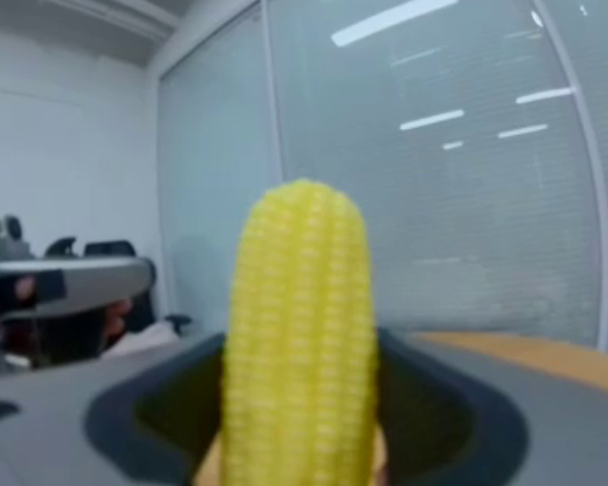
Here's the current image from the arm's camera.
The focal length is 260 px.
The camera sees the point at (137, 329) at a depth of 149.6 cm.
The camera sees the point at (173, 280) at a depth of 167.3 cm.
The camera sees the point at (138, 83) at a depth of 173.0 cm.
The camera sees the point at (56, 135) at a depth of 126.8 cm.
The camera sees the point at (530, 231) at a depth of 62.7 cm.
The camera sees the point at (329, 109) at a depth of 92.8 cm.
